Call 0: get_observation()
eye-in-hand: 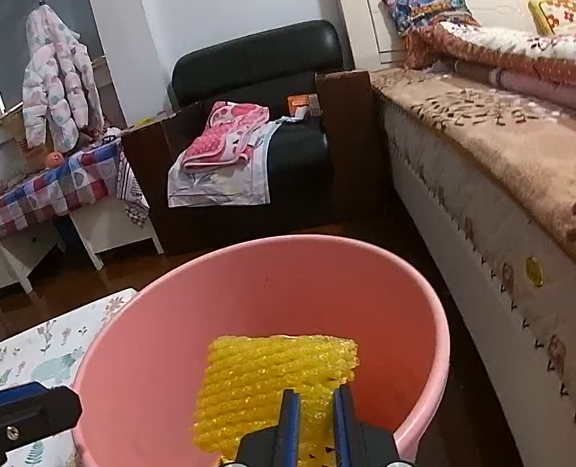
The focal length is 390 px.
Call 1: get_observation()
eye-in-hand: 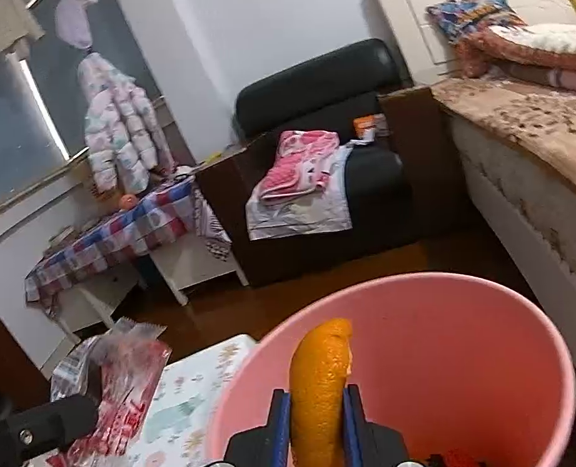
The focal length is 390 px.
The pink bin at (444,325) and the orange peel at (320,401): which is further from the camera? The pink bin.
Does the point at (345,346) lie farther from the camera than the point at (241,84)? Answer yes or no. No.
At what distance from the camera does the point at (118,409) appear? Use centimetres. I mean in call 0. About 21.5 centimetres.
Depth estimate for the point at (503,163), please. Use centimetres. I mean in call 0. About 43.8 centimetres.
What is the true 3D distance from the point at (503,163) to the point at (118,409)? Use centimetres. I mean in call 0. About 49.3 centimetres.
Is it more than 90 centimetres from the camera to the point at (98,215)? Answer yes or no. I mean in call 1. Yes.
